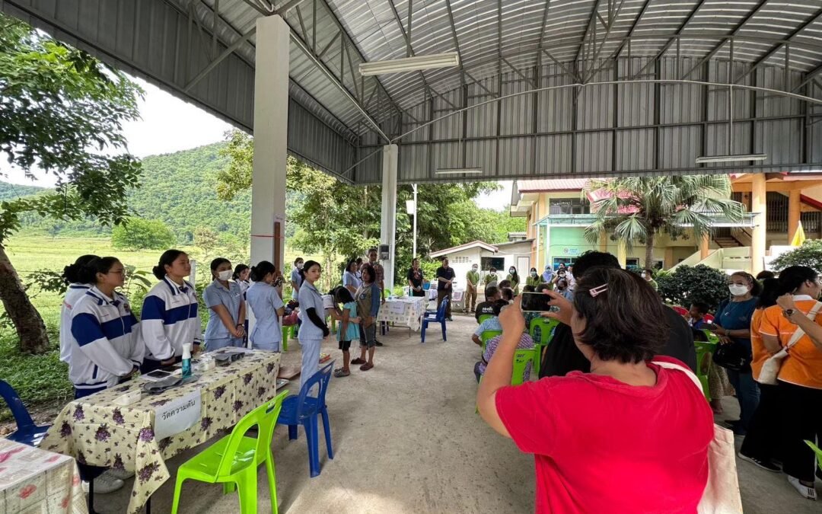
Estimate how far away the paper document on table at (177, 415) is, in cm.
213.9
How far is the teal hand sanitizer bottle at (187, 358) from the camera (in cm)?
247.9
